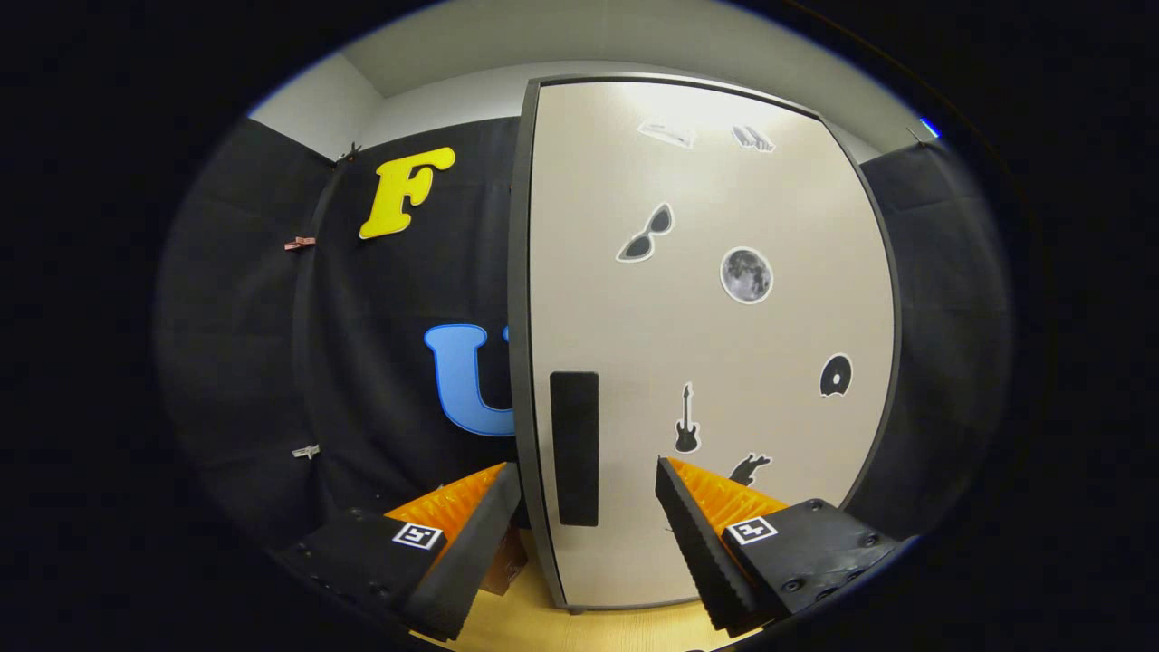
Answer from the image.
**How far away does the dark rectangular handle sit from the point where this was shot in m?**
From the lens, the dark rectangular handle is about 0.207 metres away.

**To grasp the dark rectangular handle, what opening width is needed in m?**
To fit around the dark rectangular handle, the fingers should spread 0.033 metres.

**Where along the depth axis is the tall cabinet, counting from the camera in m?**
Along the camera's viewing axis, the tall cabinet is 0.201 metres out.

